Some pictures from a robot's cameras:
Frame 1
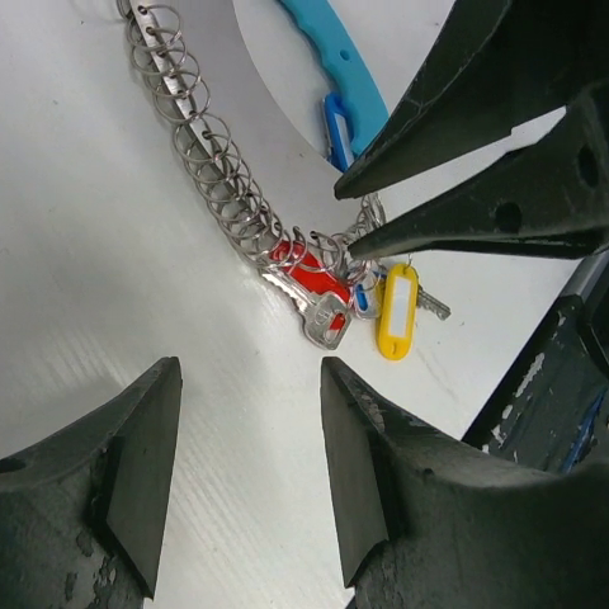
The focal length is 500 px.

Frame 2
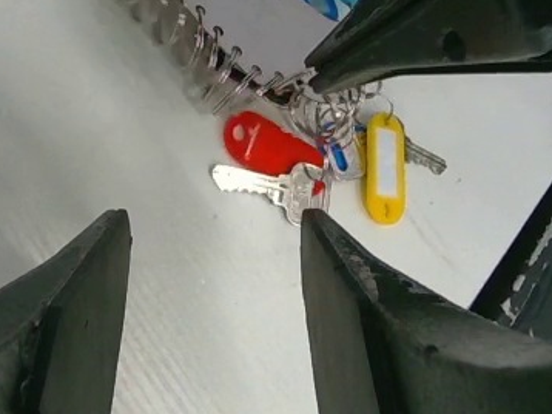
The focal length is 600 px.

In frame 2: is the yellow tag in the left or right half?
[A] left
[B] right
[B] right
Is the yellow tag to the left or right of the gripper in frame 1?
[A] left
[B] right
[B] right
